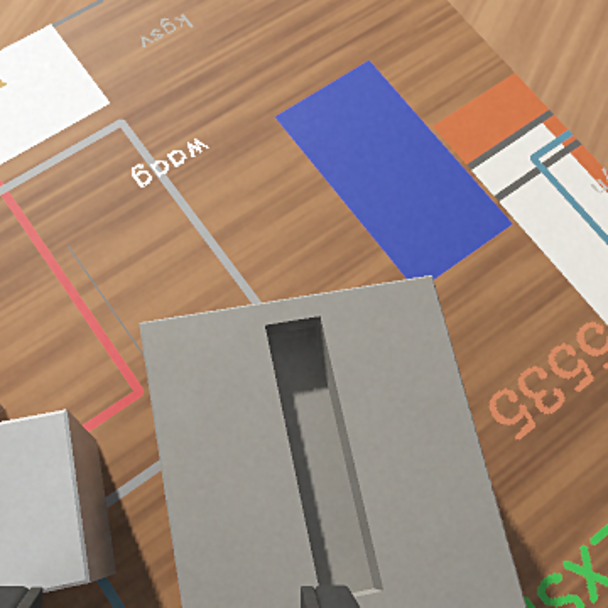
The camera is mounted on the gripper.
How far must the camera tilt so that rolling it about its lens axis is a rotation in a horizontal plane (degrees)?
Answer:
20 degrees
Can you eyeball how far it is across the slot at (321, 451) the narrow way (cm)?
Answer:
1.5 cm
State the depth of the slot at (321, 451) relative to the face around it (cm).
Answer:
1.0 cm
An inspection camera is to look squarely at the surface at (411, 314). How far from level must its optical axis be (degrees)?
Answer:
90 degrees
